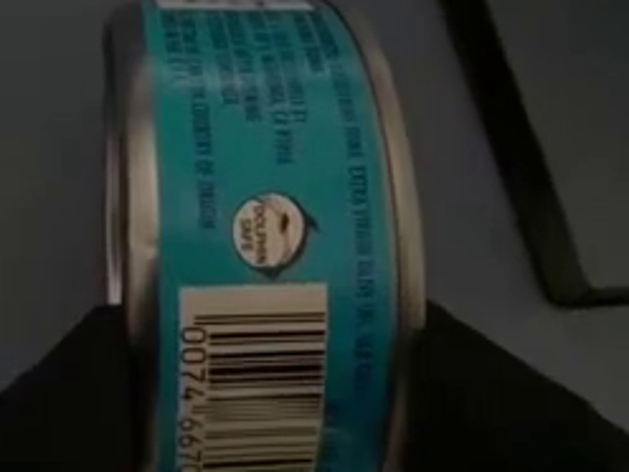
Q: Has the teal tin at (265, 249) got more than 2.1 in of space between it and the camera? Return JSON.
A: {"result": true}
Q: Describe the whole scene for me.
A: A metal can with a teal label lies on its side on a dark grey surface, with a barcode and a round "Dolphin Safe" logo facing the camera. Dark shapes come in from the lower left and lower right on either side of it, and a black angled edge shows at the upper right. The lighting is dim.
Q: Which sits further from the lens, point (407, 442) or point (521, 219)? Return JSON.
A: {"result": "point (521, 219)"}
Q: Which lies at the greater depth: point (589, 308) or point (559, 465)? Return JSON.
A: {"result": "point (589, 308)"}
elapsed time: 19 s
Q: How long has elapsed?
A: 19 s
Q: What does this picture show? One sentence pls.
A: A dim close-up of a teal-labelled metal can with a barcode, between two dark shapes at the bottom of the frame.
Q: depth from camera for point (371, 300)
Give it in inches. Return JSON.
A: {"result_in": 3.8}
